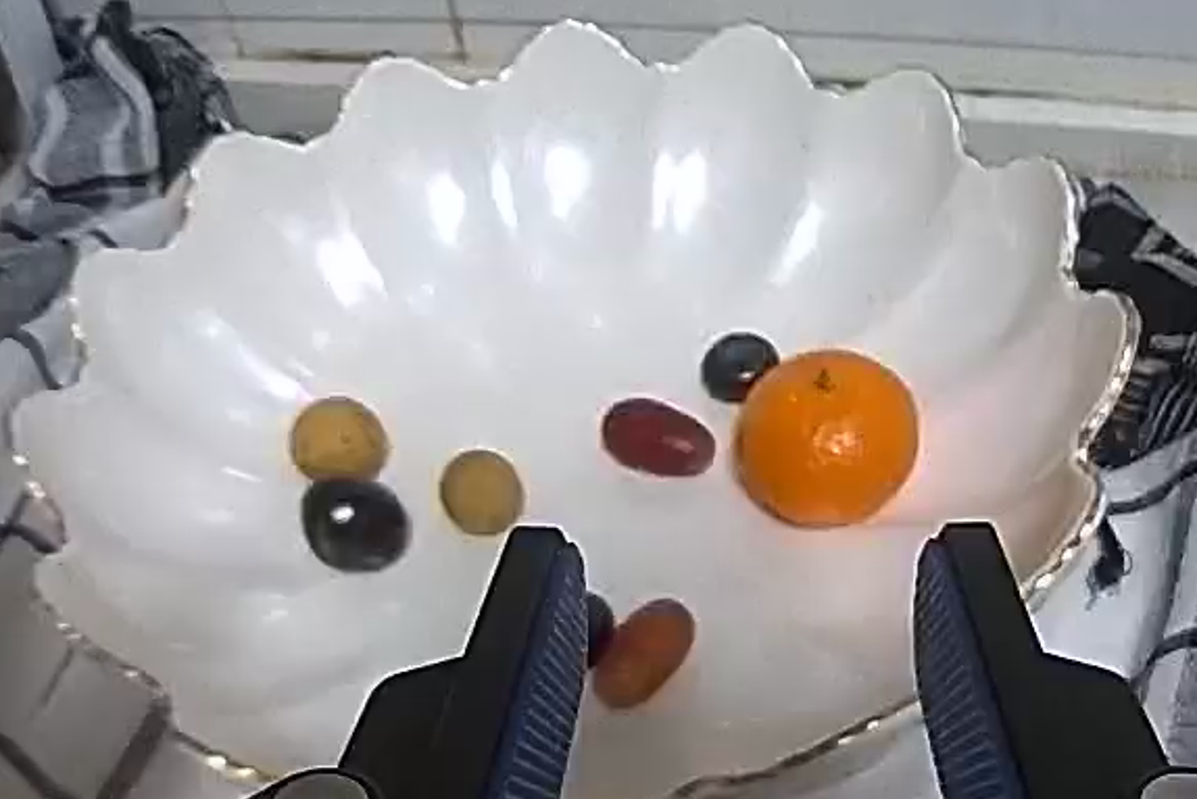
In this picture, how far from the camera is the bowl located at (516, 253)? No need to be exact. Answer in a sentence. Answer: The bowl located at (516, 253) lies at roughly 41 cm from the camera.
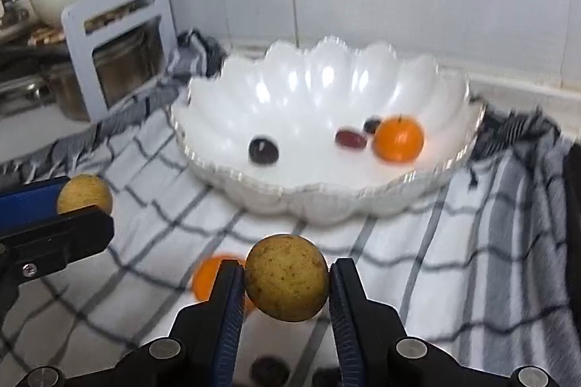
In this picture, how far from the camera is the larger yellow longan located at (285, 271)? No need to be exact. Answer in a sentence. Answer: The larger yellow longan located at (285, 271) lies at roughly 11 cm from the camera.
